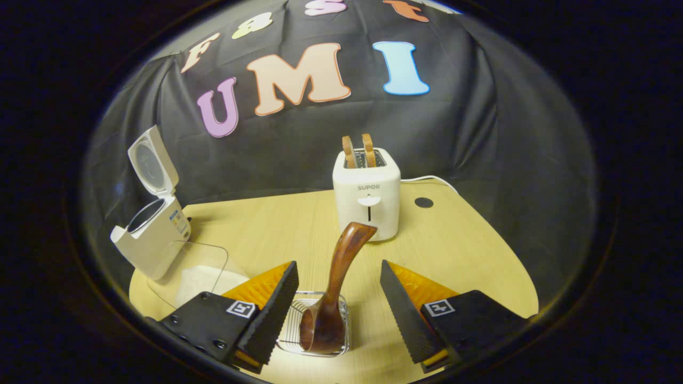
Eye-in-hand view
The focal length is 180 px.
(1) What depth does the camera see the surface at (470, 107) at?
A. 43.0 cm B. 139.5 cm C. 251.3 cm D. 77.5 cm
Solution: A
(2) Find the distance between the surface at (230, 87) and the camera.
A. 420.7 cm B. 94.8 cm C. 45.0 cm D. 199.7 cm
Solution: C
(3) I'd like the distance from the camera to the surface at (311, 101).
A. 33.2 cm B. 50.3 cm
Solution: B
